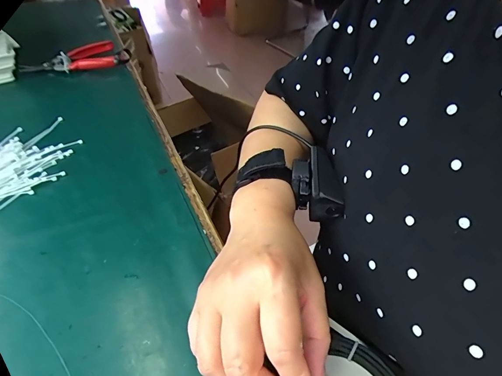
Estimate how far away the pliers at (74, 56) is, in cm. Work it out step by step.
Edges: (18, 71), (129, 50)
Actual size parallel to the image plane ≈ 20.2 cm
Size in pixels = √((129 - 18)² + (71 - 50)²) = 113 px
Focal length ≈ 320 px
Distance from the camera = focal length × actual size / size in pixels = 320 × 20.2 / 113 = 57.2 cm
